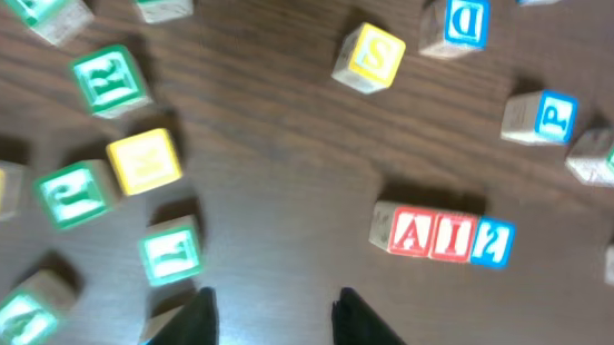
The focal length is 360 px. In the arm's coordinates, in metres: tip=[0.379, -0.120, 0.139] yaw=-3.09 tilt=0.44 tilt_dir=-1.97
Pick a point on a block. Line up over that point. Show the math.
Block: at (373, 50)
Going straight down, the gripper lands at: (225, 218)
Error right in the image ~ 0.086 m
Error up in the image ~ 0.106 m
Image right, in the arm's axes = (cos(yaw), sin(yaw)) = (cos(-3.09), sin(-3.09)) = (-0.999, -0.052)
Image up, in the arm's axes = (-sin(yaw), cos(yaw)) = (0.052, -0.999)
Move = error right * image right + error up * image up = 0.086 * (-0.999, -0.052) + 0.106 * (0.052, -0.999) = (-0.080, -0.110) m
Goal = tip + move = (0.379, -0.120) + (-0.080, -0.110) = (0.299, -0.230) m
Distance to move = sqrt((-0.080)**2 + (-0.110)**2) = 0.136 m
Lined up to begin with (within 0.02 m)? 0.136 >= 0.02, so no
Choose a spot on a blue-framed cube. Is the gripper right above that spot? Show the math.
Blue-framed cube: at (491, 252)
Going straight down, the gripper lands at: (225, 218)
Error right in the image ~ 0.176 m
Error up in the image ~ -0.021 m
Image right, in the arm's axes = (cos(yaw), sin(yaw)) = (cos(-3.09), sin(-3.09)) = (-0.999, -0.052)
Image up, in the arm's axes = (-sin(yaw), cos(yaw)) = (0.052, -0.999)
Move = error right * image right + error up * image up = 0.176 * (-0.999, -0.052) + (-0.021) * (0.052, -0.999) = (-0.177, 0.012) m
Goal = tip + move = (0.379, -0.120) + (-0.177, 0.012) = (0.202, -0.108) m
Distance to move = sqrt((-0.177)**2 + 0.012**2) = 0.177 m
Lined up (within 0.02 m)? 0.177 >= 0.02, so no
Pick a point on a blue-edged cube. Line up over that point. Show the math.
Blue-edged cube: at (454, 31)
Going straight down, the gripper lands at: (225, 218)
Error right in the image ~ 0.139 m
Error up in the image ~ 0.122 m
Image right, in the arm's axes = (cos(yaw), sin(yaw)) = (cos(-3.09), sin(-3.09)) = (-0.999, -0.052)
Image up, in the arm's axes = (-sin(yaw), cos(yaw)) = (0.052, -0.999)
Move = error right * image right + error up * image up = 0.139 * (-0.999, -0.052) + 0.122 * (0.052, -0.999) = (-0.133, -0.129) m
Goal = tip + move = (0.379, -0.120) + (-0.133, -0.129) = (0.246, -0.249) m
Distance to move = sqrt((-0.133)**2 + (-0.129)**2) = 0.185 m
Lined up to begin with (within 0.02 m)? 0.185 >= 0.02, so no
